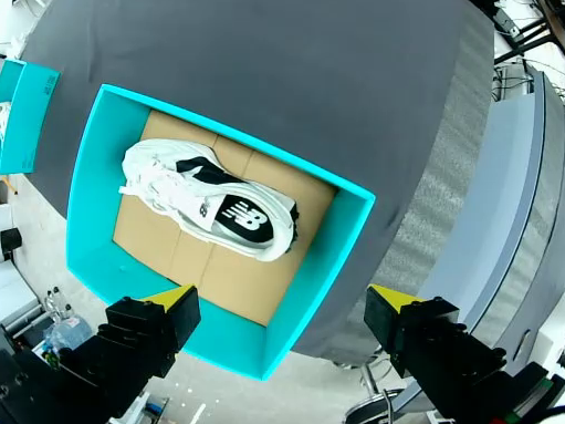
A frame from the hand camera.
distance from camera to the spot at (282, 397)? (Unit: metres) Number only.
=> 1.423
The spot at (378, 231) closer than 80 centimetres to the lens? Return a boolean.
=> true
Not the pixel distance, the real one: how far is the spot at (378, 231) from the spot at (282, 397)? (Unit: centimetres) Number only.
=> 179.1
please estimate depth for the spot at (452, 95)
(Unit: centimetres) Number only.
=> 32.6
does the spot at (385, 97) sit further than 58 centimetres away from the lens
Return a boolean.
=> false
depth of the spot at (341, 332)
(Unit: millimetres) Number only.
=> 415
